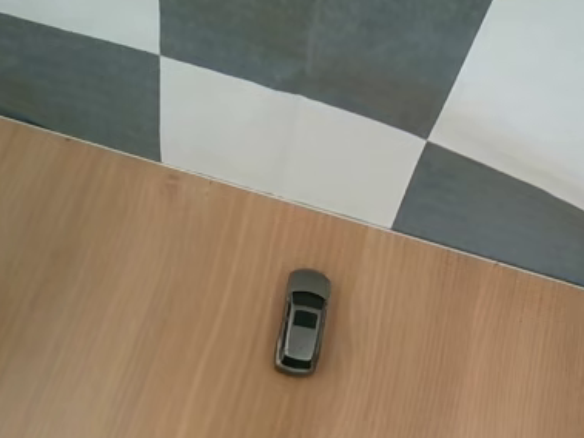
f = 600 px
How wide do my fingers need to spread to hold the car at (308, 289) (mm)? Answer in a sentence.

The car at (308, 289) has a width of 24 millimetres.

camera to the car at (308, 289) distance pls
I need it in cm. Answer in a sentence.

The camera sees the car at (308, 289) at a depth of 36.7 centimetres.

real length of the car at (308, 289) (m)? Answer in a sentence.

The real-world length of the car at (308, 289) comes to approximately 0.066 metres.

